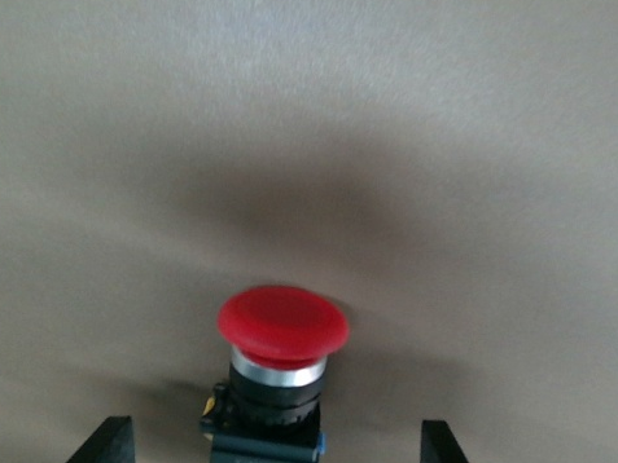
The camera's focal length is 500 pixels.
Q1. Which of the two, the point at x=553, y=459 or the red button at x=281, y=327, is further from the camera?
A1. the point at x=553, y=459

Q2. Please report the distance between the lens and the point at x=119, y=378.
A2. 17.3 cm

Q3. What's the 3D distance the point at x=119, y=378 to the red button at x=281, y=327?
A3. 7.0 cm

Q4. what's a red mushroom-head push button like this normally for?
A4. It's normally pressed to stop a machine quickly in an emergency.

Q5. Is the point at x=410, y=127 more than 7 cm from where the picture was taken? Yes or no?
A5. yes

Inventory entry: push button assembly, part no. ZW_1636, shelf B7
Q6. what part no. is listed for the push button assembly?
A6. The part no. listed is ZW_1636.

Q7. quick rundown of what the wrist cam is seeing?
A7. A push button with a rounded red cap, a silver collar and a black body sits near the bottom of the frame. Behind it is a plain greyish-beige surface with soft shadows, and dark gripper tips show along the bottom edge.

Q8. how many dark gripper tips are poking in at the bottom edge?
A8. Two dark gripper tips are visible at the bottom edge.

